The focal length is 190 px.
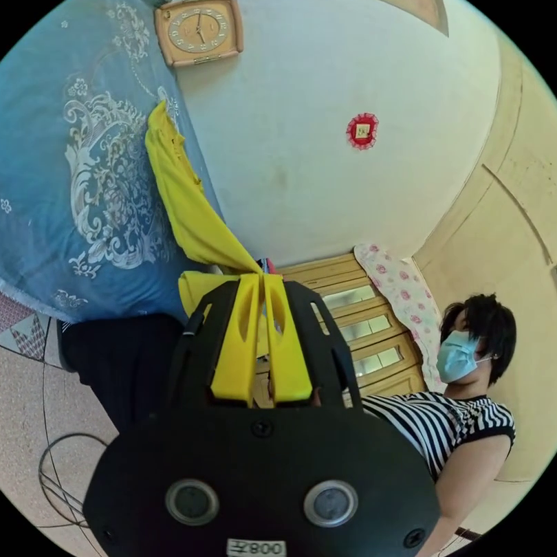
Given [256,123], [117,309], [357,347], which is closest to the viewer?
[117,309]

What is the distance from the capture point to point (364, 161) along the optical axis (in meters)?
1.213

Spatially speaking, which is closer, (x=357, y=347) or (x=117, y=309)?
(x=117, y=309)

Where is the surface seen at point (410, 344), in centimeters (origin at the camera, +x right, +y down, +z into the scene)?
(139.2, 67.5, 167.7)

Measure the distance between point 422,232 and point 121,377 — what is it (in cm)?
312.9

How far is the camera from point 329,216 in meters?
1.675

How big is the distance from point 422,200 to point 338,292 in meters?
1.400

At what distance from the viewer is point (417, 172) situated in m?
1.334

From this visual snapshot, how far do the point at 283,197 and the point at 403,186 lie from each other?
1157 millimetres

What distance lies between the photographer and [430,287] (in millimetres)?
2475

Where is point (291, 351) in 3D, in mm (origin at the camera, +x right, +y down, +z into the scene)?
(6, 30, 75)

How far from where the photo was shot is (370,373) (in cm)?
158.9

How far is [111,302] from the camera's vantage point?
0.273 meters

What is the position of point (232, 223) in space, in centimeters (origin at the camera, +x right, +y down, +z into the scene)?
(-36.4, -44.9, 148.6)

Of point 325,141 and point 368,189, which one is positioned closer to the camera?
point 325,141

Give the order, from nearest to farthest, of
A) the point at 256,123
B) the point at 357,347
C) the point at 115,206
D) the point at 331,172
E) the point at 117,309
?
1. the point at 115,206
2. the point at 117,309
3. the point at 256,123
4. the point at 331,172
5. the point at 357,347

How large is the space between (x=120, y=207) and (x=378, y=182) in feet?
5.767

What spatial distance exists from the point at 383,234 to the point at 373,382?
1.616 metres

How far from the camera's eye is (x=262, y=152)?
1.043 meters

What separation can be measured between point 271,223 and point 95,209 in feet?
4.856

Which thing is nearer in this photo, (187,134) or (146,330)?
(146,330)

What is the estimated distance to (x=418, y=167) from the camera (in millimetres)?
1289

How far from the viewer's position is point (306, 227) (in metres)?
1.738
